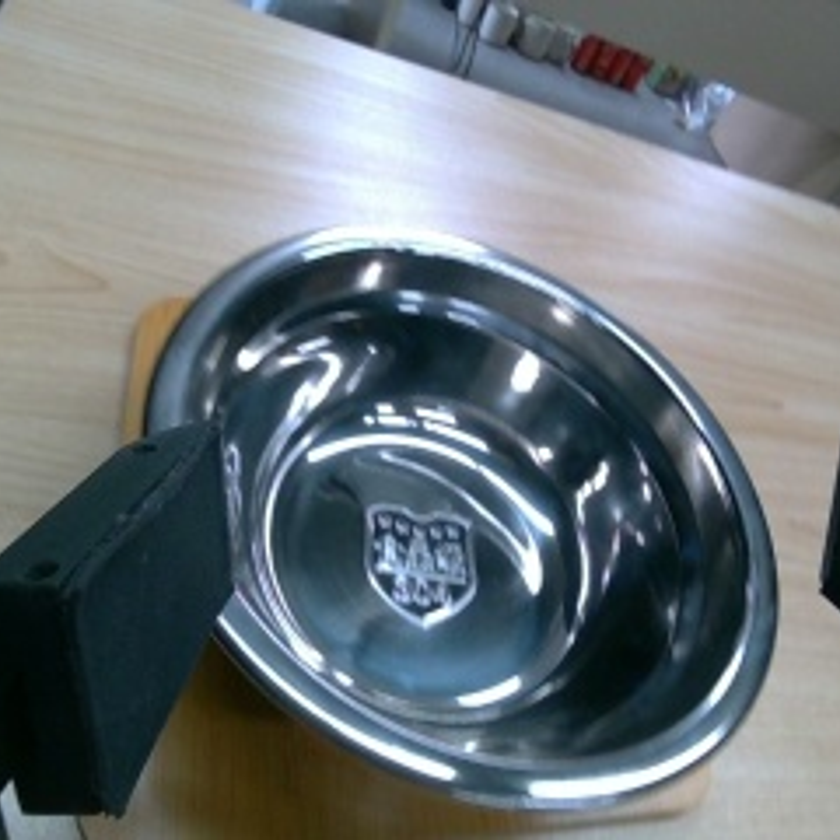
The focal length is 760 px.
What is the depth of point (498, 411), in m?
0.21
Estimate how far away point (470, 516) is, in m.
0.20
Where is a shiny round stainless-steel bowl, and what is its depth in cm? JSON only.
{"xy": [502, 610], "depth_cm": 18.7}
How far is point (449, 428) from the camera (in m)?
0.21
